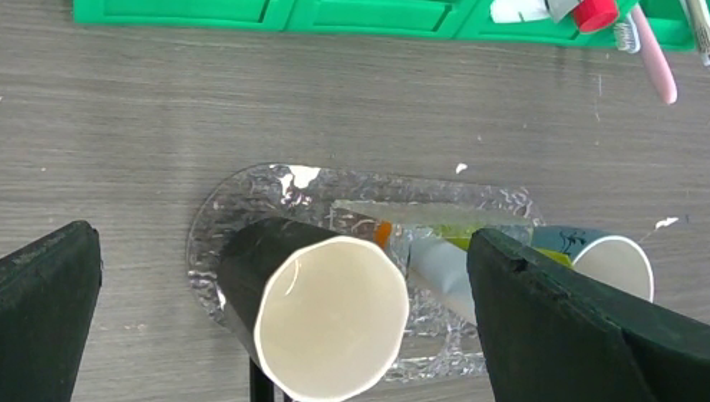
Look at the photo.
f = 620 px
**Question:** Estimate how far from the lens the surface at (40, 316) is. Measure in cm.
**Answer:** 11.1

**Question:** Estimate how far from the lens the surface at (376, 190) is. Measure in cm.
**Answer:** 44.2

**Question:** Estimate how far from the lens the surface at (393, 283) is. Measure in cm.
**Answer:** 32.1

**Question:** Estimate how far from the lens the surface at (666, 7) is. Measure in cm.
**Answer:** 52.2

